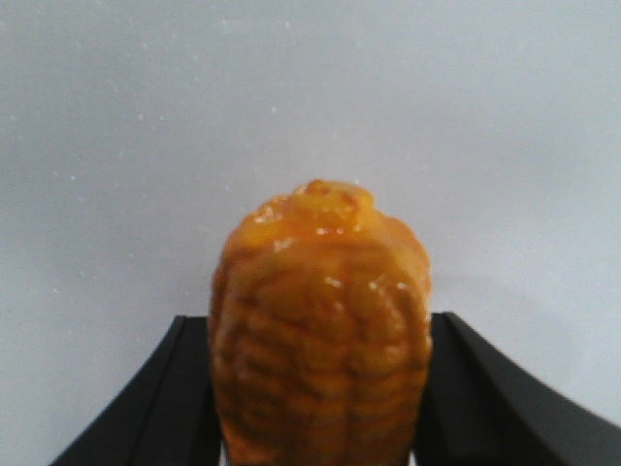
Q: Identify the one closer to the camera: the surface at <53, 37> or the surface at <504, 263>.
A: The surface at <53, 37>.
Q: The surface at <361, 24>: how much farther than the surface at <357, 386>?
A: 25 millimetres.
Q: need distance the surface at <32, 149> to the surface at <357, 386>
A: 92 millimetres.
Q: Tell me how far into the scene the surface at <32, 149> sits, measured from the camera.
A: 114 millimetres.
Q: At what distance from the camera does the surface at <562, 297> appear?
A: 130 millimetres.
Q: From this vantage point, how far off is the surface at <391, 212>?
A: 121 millimetres.
